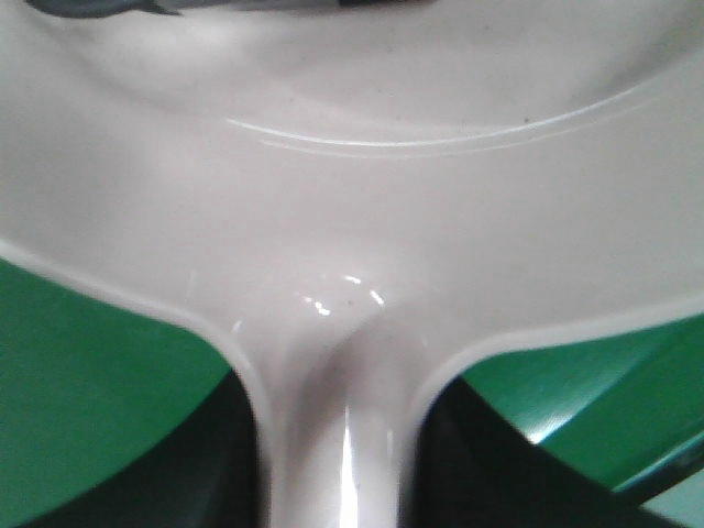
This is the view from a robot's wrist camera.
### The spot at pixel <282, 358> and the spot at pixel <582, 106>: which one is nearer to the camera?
Going with the spot at pixel <282, 358>.

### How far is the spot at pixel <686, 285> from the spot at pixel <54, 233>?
Around 145 millimetres, point to point.

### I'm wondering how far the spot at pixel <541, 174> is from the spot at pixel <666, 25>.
roughly 41 millimetres

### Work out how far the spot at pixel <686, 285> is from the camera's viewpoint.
About 130 millimetres.

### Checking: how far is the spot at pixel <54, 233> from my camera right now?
I'd estimate 117 millimetres.

